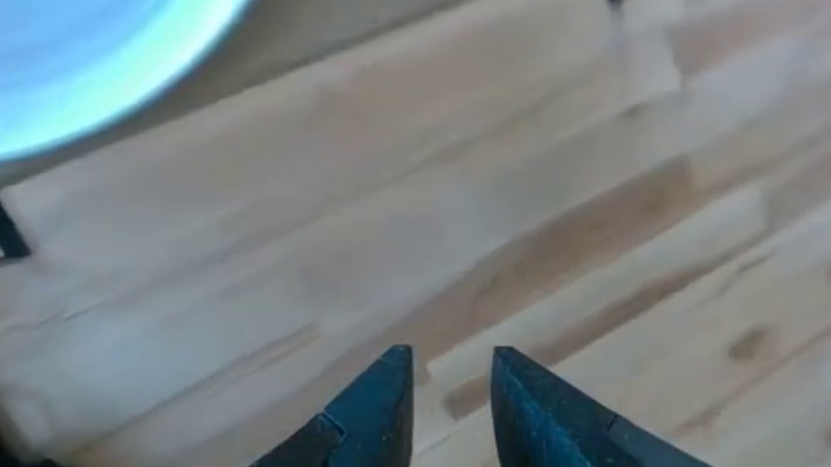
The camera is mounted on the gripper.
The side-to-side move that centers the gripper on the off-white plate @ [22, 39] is 12.1 centimetres left.
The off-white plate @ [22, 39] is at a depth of 15.3 centimetres.
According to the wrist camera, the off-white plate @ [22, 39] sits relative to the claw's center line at 6.7 centimetres up.
